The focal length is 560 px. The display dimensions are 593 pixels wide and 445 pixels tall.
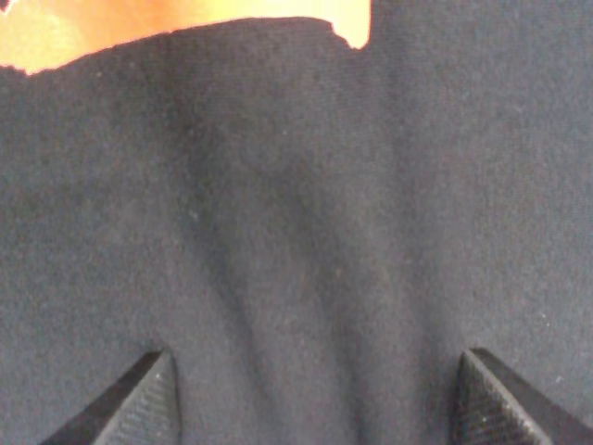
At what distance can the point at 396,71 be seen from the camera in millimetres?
103

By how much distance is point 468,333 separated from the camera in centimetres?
12.6

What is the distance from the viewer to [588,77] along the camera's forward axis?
0.108 m

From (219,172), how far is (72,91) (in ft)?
0.095

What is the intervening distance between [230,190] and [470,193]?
48 millimetres

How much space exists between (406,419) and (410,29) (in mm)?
86

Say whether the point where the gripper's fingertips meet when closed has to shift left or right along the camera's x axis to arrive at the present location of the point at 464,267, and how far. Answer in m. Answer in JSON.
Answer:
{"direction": "right", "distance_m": 0.032}

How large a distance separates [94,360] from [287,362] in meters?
0.040

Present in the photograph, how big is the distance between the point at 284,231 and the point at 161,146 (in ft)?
0.094

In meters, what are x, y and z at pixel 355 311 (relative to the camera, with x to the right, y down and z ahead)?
(0.013, 0.018, 0.120)

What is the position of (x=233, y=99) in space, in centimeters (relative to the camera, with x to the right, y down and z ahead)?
(-1.1, -2.3, 10.2)

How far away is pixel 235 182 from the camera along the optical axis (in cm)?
10.7

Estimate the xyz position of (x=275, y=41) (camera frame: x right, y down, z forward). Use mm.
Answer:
(-3, -33, 99)

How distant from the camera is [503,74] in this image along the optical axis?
106mm

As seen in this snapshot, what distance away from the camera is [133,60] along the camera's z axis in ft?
0.321

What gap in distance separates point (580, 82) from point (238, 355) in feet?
0.288

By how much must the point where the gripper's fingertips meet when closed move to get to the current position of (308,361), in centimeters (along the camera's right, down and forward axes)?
(-0.2, -0.1, 0.4)

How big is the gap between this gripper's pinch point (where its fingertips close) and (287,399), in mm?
12

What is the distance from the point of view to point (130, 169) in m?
0.104

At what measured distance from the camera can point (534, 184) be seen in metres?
0.115

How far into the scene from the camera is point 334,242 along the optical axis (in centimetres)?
11.4
